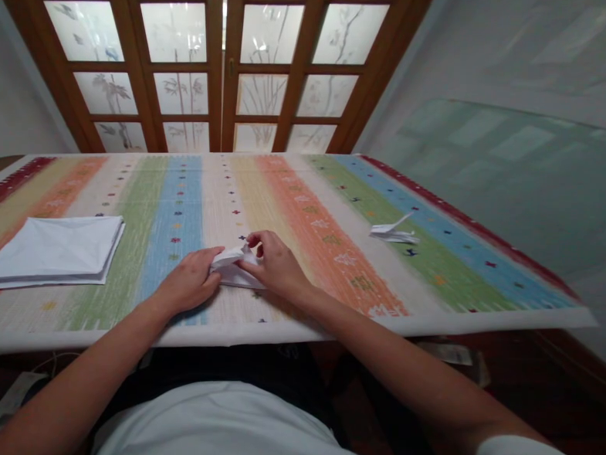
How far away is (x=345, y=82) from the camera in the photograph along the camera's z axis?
210.7 centimetres

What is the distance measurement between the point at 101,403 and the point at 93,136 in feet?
8.658

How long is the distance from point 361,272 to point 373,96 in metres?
2.336

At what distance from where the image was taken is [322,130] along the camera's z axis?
240.1cm

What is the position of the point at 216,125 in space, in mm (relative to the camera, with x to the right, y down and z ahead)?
(-743, -1204, 2047)

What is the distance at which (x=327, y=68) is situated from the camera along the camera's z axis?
1.987 metres

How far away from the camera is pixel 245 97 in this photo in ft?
6.397

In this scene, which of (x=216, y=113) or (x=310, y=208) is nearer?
(x=310, y=208)

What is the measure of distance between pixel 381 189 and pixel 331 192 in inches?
6.46

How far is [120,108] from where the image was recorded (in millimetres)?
1615

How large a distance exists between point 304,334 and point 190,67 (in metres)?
2.308

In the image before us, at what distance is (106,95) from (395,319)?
247.6cm

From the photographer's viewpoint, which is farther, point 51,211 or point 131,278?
point 51,211

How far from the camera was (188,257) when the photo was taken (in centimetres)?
37.2

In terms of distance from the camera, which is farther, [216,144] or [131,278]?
[216,144]

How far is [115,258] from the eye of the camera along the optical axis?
38.1 cm

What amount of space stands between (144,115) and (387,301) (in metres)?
2.326

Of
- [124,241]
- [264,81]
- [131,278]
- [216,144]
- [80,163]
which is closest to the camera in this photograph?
[131,278]

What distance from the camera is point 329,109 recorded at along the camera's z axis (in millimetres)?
2218

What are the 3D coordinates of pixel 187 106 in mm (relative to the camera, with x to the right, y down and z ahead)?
(-921, -1335, 1833)

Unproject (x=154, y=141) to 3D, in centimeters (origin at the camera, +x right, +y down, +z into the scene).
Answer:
(-129.7, -104.5, 190.8)

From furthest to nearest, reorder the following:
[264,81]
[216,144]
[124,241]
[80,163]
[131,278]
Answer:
[216,144] > [264,81] > [80,163] > [124,241] > [131,278]

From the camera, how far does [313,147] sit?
244.7cm
